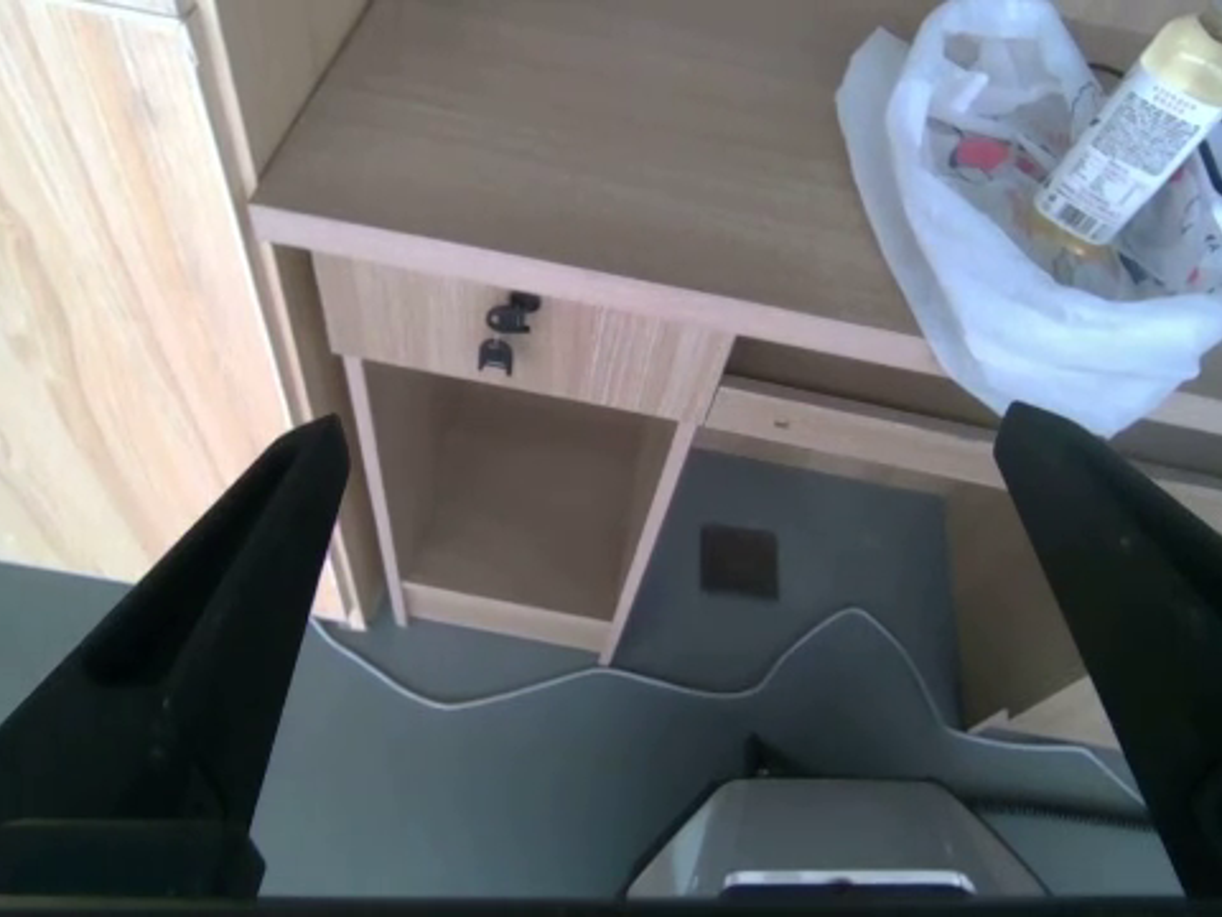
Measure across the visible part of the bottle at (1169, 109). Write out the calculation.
True size ≈ 5.9 cm
Opposite edges: (1127, 77), (1204, 136)
Size in the image = √((1204 − 1127)² + (136 − 77)²) = 97 px
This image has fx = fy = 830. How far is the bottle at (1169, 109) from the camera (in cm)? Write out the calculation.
Depth = focal length × true size / size in the image = 830 × 5.9 / 97 = 50.5 cm
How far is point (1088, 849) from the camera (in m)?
1.078
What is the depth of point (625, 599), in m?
0.948
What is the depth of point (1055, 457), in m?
0.117
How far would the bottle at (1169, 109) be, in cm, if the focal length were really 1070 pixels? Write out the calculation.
Depth = focal length × true size / size in the image = 1070 × 5.9 / 97 = 65.1 cm
